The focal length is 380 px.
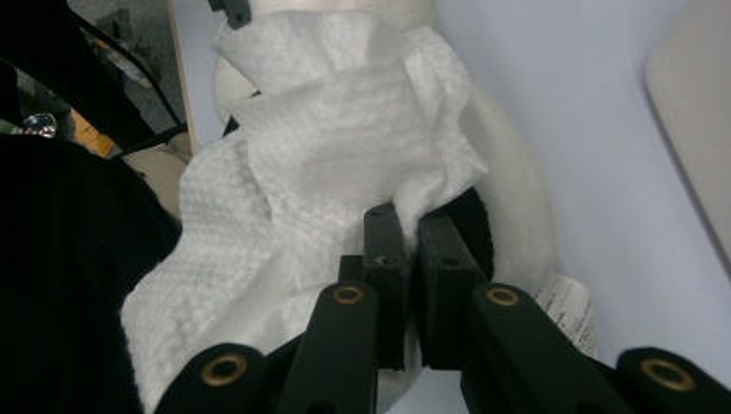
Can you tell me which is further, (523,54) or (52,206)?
(52,206)

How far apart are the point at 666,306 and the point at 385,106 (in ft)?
0.69

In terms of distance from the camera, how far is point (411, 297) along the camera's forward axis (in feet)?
0.30

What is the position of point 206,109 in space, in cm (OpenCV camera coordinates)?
(-12.5, -7.8, 29.4)

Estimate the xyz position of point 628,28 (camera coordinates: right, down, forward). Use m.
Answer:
(0.184, -0.126, 0.259)

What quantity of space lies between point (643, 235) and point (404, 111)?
7.75 inches

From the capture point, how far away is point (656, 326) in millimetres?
207

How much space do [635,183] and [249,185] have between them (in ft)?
0.76

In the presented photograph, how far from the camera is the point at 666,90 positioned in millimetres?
222

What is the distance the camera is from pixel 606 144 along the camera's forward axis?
0.24 metres

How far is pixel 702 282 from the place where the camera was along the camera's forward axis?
0.688 ft

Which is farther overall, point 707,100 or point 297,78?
point 707,100

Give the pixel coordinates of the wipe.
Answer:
(345, 156)

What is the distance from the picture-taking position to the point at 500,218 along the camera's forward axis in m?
0.13

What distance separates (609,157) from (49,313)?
39.9 cm

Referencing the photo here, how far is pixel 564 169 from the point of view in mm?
239

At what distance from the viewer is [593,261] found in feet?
0.73

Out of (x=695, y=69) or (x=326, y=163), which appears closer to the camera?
(x=326, y=163)
